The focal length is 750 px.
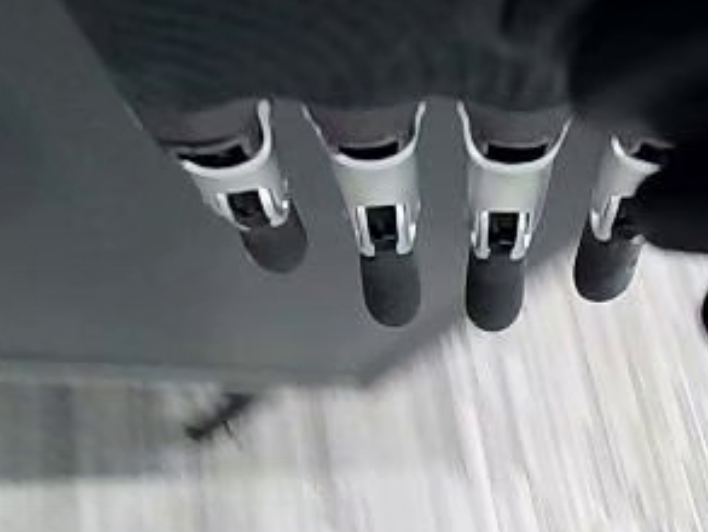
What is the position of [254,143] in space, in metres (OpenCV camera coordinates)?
(-0.015, -0.018, 0.127)

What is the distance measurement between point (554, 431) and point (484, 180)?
878 millimetres

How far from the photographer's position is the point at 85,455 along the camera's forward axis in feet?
2.187

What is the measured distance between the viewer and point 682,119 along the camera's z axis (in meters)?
0.066

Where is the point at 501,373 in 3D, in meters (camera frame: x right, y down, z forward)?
(0.191, 0.139, 0.963)

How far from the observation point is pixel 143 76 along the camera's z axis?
97 mm

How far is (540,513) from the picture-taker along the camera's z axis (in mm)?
875

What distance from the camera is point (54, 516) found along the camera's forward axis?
628 millimetres

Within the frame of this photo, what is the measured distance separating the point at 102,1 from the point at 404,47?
0.100ft

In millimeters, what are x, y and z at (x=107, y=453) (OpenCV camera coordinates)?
(-212, 165, 677)

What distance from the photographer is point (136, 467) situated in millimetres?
681

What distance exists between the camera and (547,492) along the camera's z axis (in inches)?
35.43

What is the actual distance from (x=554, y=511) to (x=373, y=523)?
26.6 cm

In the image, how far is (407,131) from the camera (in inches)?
5.15

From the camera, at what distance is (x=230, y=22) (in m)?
0.087
